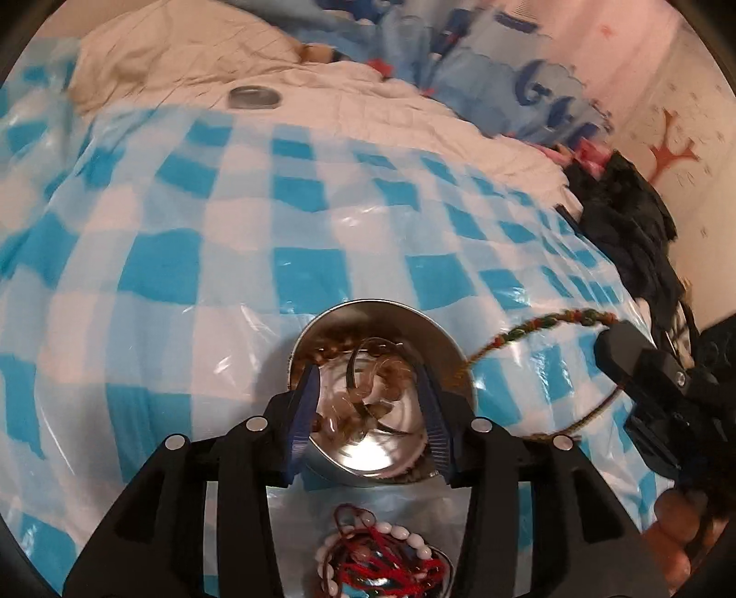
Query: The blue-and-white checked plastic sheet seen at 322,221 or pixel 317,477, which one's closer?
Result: pixel 317,477
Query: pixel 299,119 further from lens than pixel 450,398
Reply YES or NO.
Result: YES
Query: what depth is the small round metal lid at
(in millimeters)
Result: around 388 mm
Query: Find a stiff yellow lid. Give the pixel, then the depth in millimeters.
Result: I don't see any stiff yellow lid in this image.
